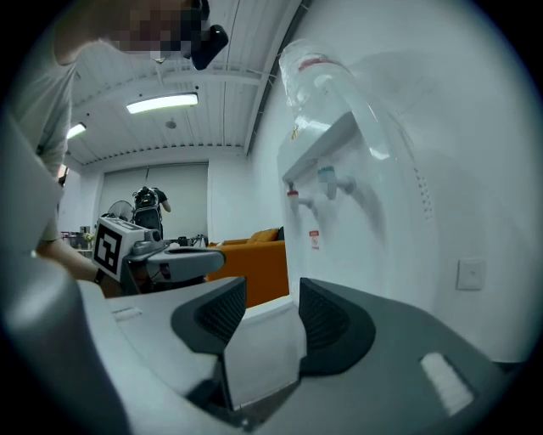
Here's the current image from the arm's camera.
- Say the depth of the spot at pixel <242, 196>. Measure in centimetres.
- about 279 centimetres
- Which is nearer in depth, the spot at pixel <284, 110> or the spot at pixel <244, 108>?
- the spot at pixel <284, 110>
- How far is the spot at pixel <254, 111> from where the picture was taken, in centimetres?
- about 181 centimetres
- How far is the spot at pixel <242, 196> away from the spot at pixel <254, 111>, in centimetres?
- about 169 centimetres
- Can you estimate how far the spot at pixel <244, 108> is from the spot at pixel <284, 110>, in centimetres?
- about 130 centimetres
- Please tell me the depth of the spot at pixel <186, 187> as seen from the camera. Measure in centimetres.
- about 272 centimetres
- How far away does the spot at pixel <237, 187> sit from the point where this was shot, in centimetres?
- about 282 centimetres
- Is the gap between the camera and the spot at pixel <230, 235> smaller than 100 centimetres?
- no
